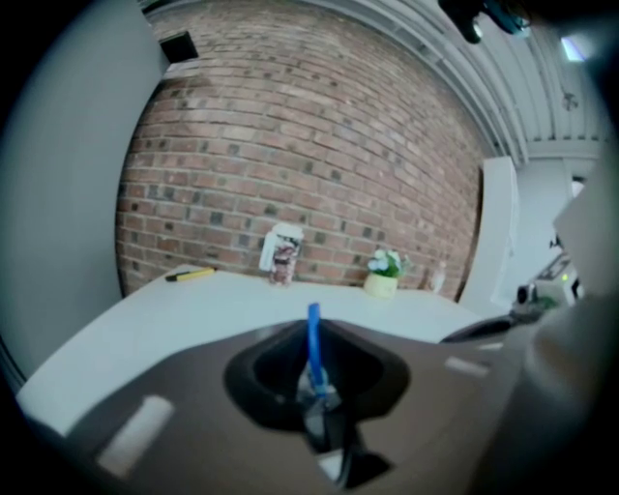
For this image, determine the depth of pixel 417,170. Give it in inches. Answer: 22.2in.
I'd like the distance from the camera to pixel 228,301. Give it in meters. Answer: 0.292m.
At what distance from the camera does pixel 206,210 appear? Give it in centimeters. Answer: 40.3cm.
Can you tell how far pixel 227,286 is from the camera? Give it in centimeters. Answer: 35.2cm.
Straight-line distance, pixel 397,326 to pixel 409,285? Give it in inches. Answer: 18.7in.
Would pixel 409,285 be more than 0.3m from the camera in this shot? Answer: Yes.
